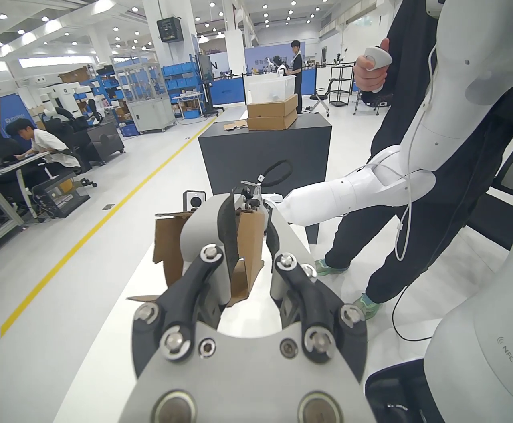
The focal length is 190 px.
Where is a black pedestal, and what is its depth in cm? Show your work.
Position in the image: (235, 156)
Opposite edges: (204, 163), (328, 152)
Span in pixels = √((328 − 204)² + (163 − 152)²) = 124 px
True span ≈ 71.0 cm
Depth = focal length × true span ÷ span in pixels = 190 × 71.0 ÷ 124 = 108.8 cm
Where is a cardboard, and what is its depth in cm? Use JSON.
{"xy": [275, 109], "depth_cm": 95.7}
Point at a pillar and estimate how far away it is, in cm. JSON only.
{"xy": [170, 53], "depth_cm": 478.5}
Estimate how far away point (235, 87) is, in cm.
599.1
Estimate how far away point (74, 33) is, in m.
4.756
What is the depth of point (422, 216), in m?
0.605
